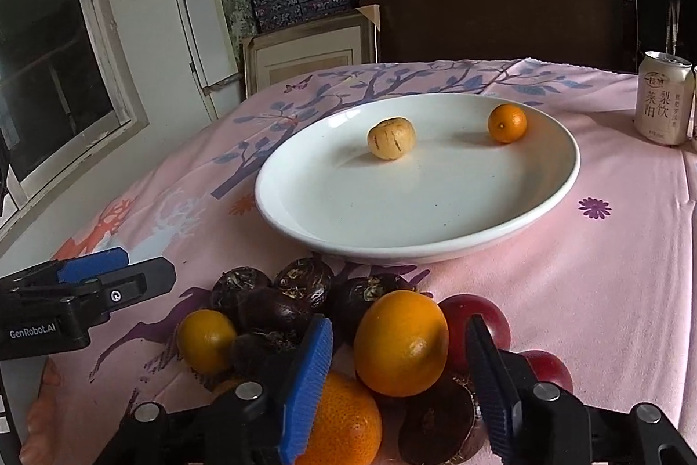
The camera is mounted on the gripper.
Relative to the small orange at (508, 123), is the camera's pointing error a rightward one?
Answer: No
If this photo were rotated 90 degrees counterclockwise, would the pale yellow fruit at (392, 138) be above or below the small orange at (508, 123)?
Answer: Below
